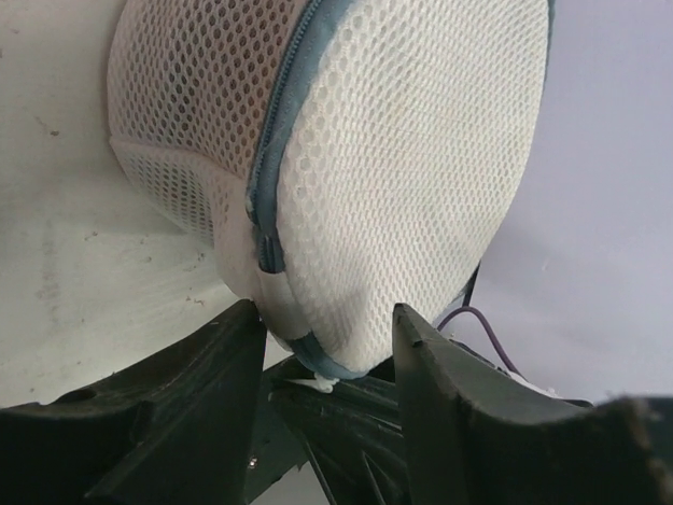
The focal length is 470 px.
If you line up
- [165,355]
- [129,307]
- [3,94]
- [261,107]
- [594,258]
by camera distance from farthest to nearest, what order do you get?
[594,258]
[129,307]
[3,94]
[261,107]
[165,355]

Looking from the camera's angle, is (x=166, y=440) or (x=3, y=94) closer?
(x=166, y=440)

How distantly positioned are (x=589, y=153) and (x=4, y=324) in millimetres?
654

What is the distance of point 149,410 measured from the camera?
0.216 ft

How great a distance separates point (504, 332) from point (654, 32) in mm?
443

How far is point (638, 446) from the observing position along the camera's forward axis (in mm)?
31

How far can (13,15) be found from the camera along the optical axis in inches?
6.17

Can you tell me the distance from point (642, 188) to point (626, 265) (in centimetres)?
10.2

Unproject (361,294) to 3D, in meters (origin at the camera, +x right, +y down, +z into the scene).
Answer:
(0.008, 0.014, 0.155)

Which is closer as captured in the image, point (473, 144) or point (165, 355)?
point (165, 355)

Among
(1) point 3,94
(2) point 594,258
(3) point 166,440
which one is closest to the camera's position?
(3) point 166,440

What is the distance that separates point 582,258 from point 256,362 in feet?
2.050

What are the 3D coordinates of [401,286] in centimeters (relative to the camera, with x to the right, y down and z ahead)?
(2.4, 1.3, 17.4)

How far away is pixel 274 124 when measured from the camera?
114 millimetres

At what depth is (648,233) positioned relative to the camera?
59.1cm

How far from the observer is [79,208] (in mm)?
196

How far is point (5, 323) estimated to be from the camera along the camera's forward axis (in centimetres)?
18.6

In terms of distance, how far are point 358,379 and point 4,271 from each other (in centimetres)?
14.2

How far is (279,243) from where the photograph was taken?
123mm

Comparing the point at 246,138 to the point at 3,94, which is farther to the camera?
the point at 3,94

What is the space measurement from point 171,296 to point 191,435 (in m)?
0.182

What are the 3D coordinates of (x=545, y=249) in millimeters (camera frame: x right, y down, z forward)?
(303, -5, 669)

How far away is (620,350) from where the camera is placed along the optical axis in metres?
0.636
